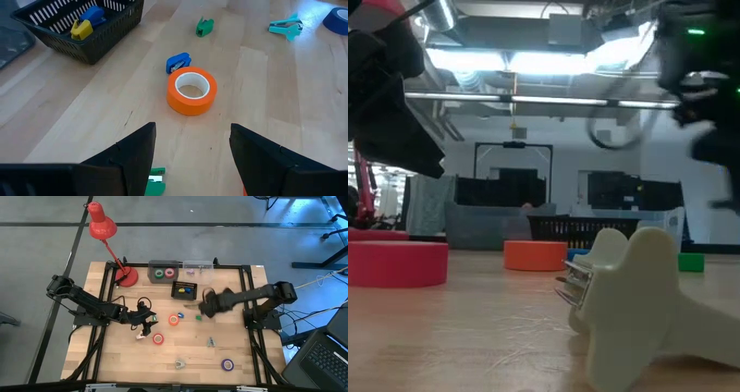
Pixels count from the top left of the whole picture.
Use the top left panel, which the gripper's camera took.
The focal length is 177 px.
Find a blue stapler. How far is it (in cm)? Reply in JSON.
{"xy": [177, 61], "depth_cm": 25.1}
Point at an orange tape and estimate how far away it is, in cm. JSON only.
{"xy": [191, 90], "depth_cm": 24.4}
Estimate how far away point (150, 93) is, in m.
0.237
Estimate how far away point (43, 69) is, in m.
0.244
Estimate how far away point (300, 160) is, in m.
0.063
